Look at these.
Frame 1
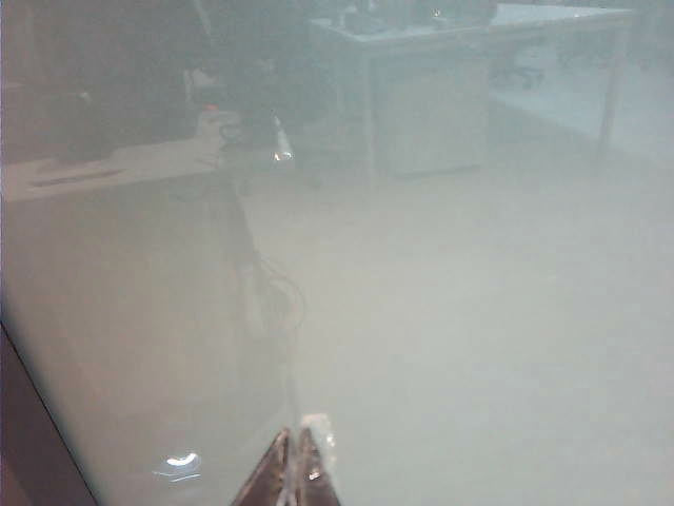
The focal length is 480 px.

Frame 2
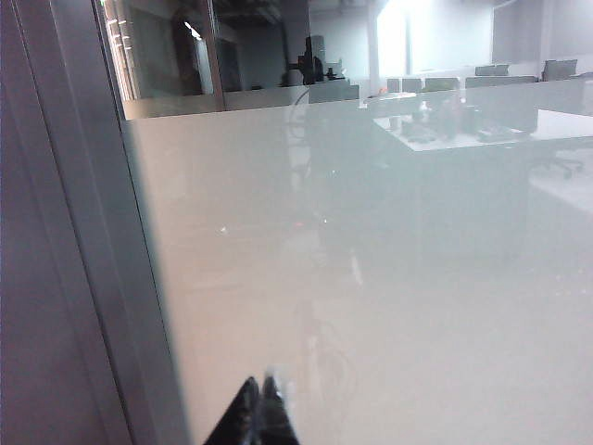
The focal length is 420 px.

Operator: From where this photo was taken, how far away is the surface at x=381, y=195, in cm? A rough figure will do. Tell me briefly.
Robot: I'd say 41 centimeters.
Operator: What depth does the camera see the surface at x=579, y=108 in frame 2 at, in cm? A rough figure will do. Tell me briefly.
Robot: 37 centimeters or so.
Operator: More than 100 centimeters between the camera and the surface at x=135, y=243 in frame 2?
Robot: no
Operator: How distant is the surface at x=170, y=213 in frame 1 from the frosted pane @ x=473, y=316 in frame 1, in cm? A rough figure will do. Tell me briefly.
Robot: Around 21 centimeters, point to point.
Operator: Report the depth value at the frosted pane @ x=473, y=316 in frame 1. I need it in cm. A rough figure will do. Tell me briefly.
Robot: The camera is 34 centimeters from the frosted pane @ x=473, y=316 in frame 1.
